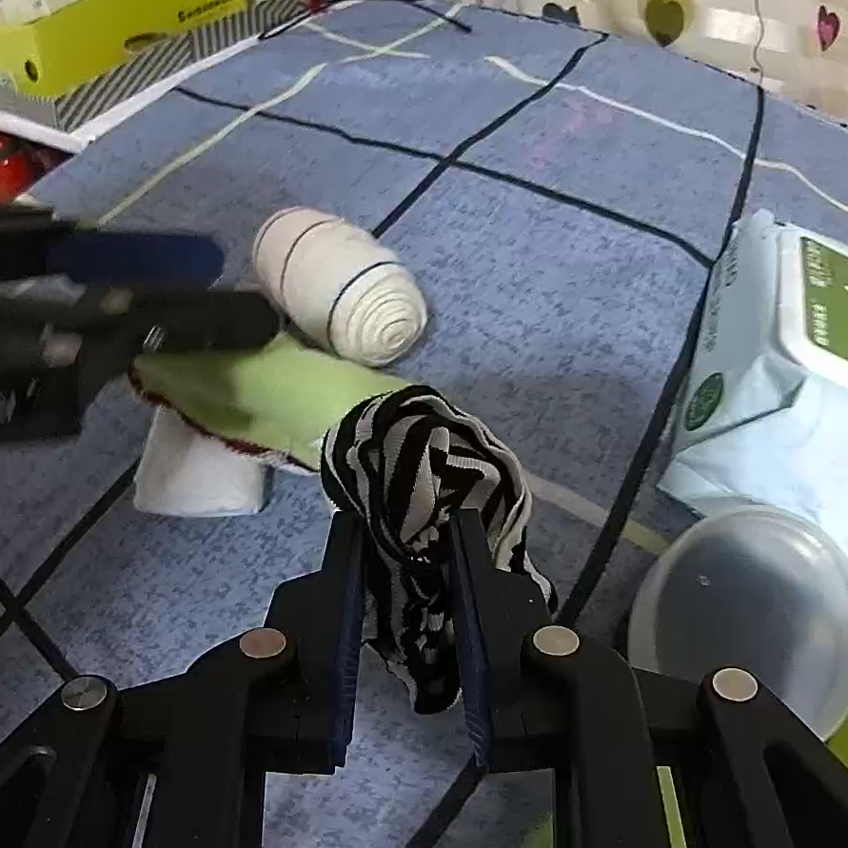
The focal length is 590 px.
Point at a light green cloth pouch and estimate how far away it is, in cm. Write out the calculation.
Pixel: (277, 398)
Endpoints: (243, 442), (286, 334)
Size in pixels = √((286 − 243)² + (442 − 334)²) = 116 px
True size ≈ 3.4 cm
Distance from the camera = focal length × true size / size in pixels = 590 × 3.4 / 116 = 17.3 cm
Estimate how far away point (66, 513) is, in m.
0.20
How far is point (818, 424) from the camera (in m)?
0.14
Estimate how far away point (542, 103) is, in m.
0.38
